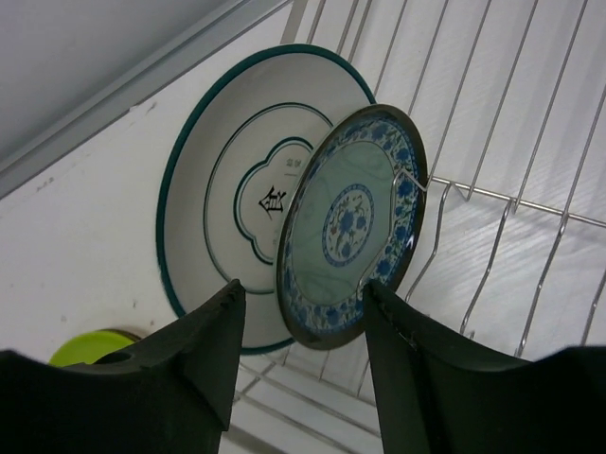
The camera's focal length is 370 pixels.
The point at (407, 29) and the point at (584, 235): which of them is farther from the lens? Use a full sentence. Of the two, the point at (407, 29) and the point at (584, 235), the farther is the point at (407, 29).
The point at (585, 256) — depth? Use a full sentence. The camera is separated from the point at (585, 256) by 10.1 inches.
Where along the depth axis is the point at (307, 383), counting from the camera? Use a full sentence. Relative to the camera, the point at (307, 383) sits at a depth of 11.9 inches.
